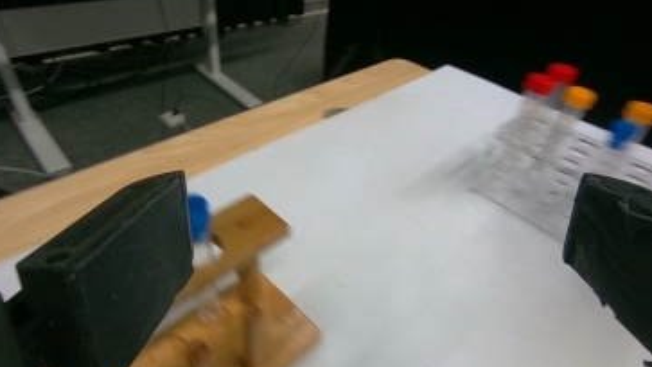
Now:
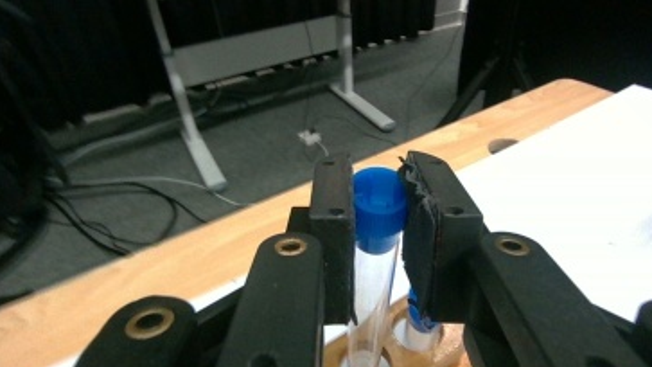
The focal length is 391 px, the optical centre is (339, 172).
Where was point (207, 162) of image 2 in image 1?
[46, 146]
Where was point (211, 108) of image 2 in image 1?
[49, 85]
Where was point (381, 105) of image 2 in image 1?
[250, 86]
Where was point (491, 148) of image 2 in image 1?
[324, 114]
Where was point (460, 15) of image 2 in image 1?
[327, 2]
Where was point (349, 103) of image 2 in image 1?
[216, 84]
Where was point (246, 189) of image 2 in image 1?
hidden
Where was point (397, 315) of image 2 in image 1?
hidden
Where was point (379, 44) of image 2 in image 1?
[249, 25]
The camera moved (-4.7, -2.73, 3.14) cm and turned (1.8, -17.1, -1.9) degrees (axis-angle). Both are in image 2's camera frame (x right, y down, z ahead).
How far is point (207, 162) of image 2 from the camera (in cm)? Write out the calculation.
In image 1: (46, 146)
Lens distortion: small
With the camera's turn undone = (46, 146) rotated by (-1.8, 17.1, 1.9) degrees = (200, 155)
Disparity in x = 200 - 207 = -7 px, too small to triangulate
Estimated depth: about 145.4 cm
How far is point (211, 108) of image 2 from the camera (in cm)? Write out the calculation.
In image 1: (49, 85)
Lens distortion: small
With the camera's turn undone = (49, 85) rotated by (-1.8, 17.1, 1.9) degrees = (204, 103)
Disparity in x = 204 - 211 = -7 px, too small to triangulate
Estimated depth: about 181.8 cm
